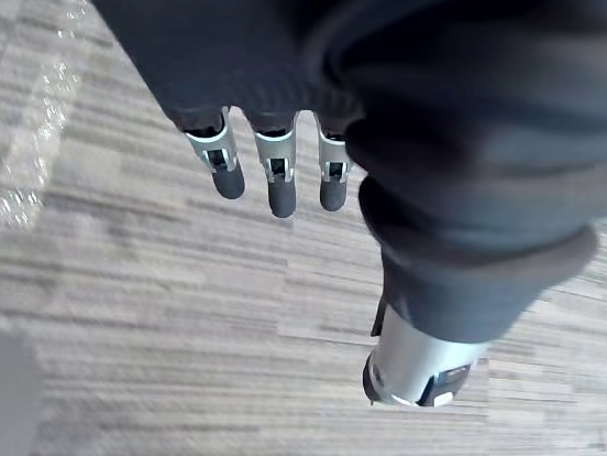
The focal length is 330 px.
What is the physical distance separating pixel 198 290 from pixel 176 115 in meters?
0.44

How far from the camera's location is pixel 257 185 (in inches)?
22.70

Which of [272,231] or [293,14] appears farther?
[272,231]

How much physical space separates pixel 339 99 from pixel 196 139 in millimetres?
81

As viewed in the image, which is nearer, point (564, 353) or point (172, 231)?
point (172, 231)

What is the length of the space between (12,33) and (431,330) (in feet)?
2.23

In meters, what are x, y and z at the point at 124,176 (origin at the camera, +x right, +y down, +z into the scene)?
(-0.263, -0.074, 0.513)

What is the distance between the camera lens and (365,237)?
638 millimetres

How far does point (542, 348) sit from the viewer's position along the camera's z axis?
2.355 ft

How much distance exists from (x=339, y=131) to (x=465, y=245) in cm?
6.6

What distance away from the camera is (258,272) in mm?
556

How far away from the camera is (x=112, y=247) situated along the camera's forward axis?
49.1 centimetres

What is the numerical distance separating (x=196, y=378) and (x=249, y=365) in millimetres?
80

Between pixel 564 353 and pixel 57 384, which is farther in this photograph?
pixel 564 353

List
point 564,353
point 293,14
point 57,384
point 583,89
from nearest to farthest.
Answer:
point 583,89 < point 293,14 < point 57,384 < point 564,353

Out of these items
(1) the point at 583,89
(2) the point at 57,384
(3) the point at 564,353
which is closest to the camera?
(1) the point at 583,89

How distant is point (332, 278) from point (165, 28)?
548mm

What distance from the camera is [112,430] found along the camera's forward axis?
1.479 feet

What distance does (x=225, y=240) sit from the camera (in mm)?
545

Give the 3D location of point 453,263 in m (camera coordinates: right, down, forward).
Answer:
(0.034, 0.008, 0.072)

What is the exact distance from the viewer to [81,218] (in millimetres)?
485

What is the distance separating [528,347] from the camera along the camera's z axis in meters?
0.71

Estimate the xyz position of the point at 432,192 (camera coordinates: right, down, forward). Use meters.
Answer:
(0.025, -0.007, 0.064)
